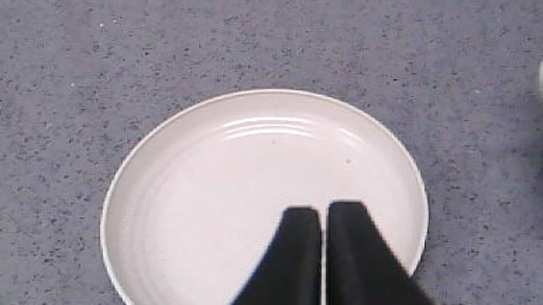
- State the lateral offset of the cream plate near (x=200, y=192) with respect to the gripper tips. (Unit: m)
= 0.073 to the left
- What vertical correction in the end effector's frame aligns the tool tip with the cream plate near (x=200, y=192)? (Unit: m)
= 0.170 down
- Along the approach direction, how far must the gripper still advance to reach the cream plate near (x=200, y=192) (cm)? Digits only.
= 30.0
